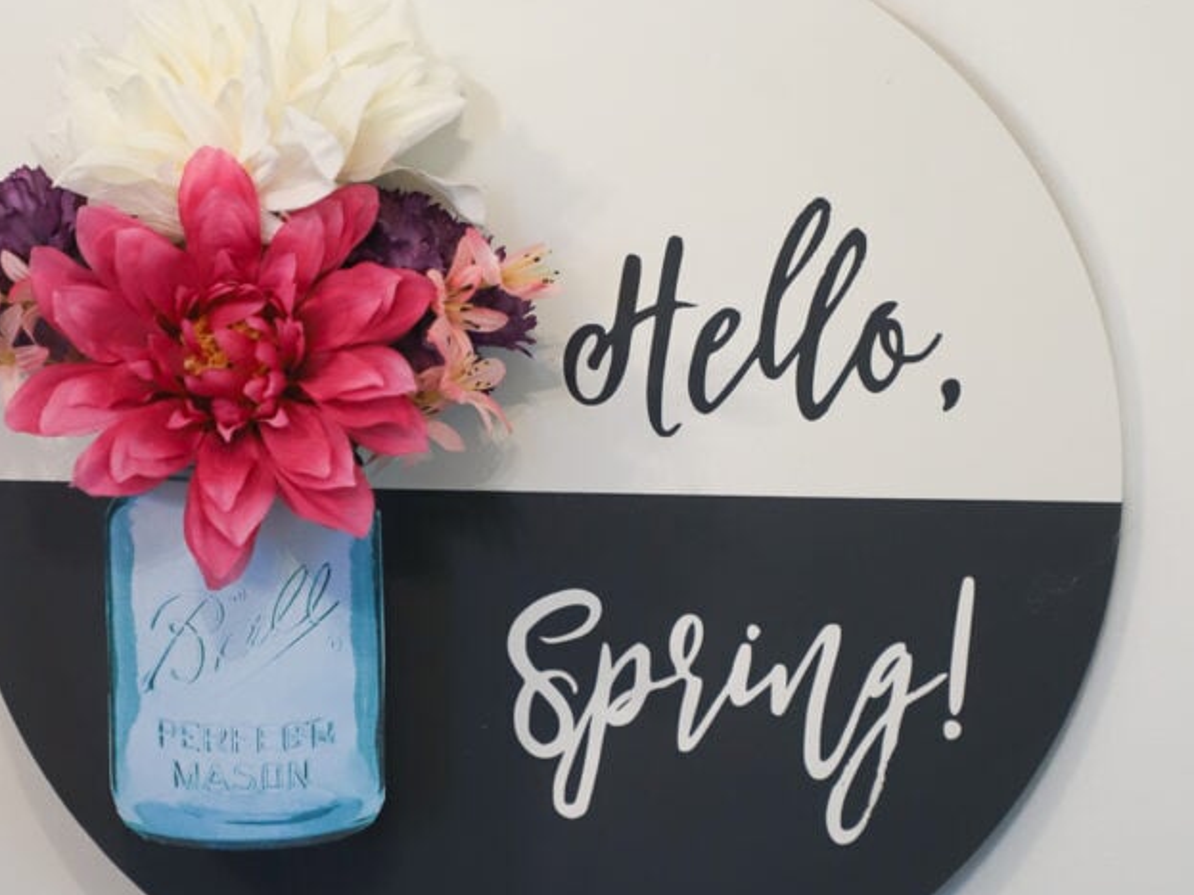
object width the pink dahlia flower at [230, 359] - 15 centimeters.
